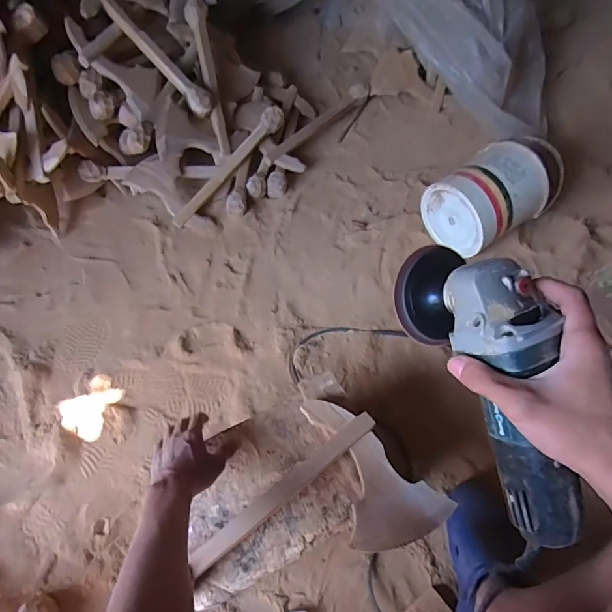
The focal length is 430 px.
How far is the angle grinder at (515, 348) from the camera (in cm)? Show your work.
Edges: (415, 250), (578, 537)
True size ≈ 28.2 cm
Size in pixels = √((578 - 415)² + (537 - 250)²) = 330 px
Distance from the camera = focal length × true size / size in pixels = 430 × 28.2 / 330 = 36.7 cm
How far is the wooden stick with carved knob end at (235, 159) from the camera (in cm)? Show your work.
Edges: (280, 109), (180, 227)
True size ≈ 39.7 cm
Size in pixels = √((280 - 180)² + (227 - 109)²) = 155 px
Distance from the camera = focal length × true size / size in pixels = 430 × 39.7 / 155 = 110.1 cm
